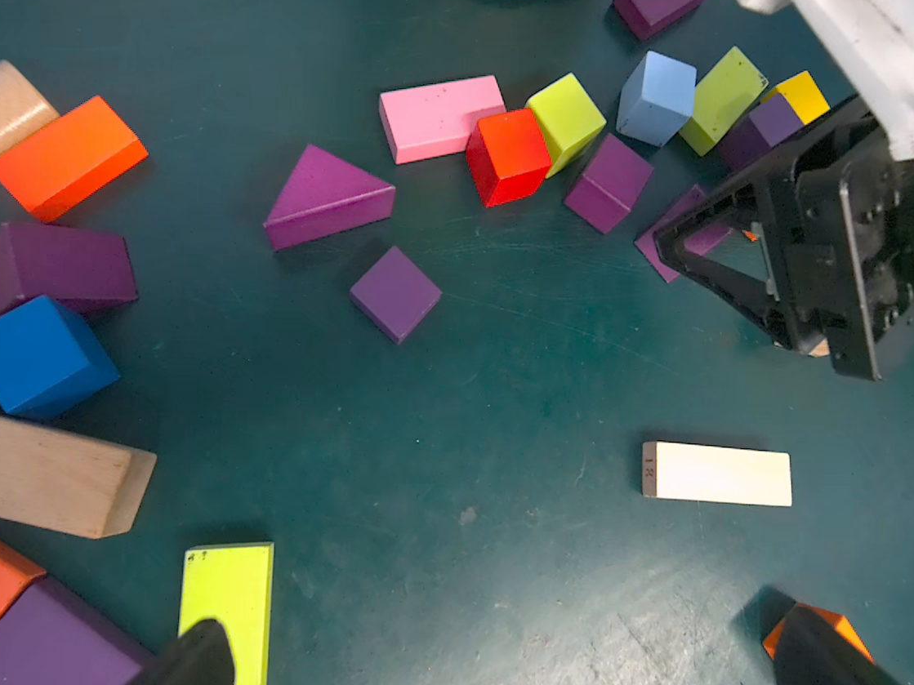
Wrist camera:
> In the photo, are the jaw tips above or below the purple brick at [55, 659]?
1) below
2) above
2) above
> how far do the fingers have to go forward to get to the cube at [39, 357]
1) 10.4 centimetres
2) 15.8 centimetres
1) 10.4 centimetres
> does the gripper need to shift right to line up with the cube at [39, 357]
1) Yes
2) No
2) No
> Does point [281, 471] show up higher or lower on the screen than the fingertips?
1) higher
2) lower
1) higher
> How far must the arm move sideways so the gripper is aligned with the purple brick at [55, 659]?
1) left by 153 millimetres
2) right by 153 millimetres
1) left by 153 millimetres
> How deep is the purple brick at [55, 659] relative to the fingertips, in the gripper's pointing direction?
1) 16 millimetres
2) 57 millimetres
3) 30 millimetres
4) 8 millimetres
2) 57 millimetres
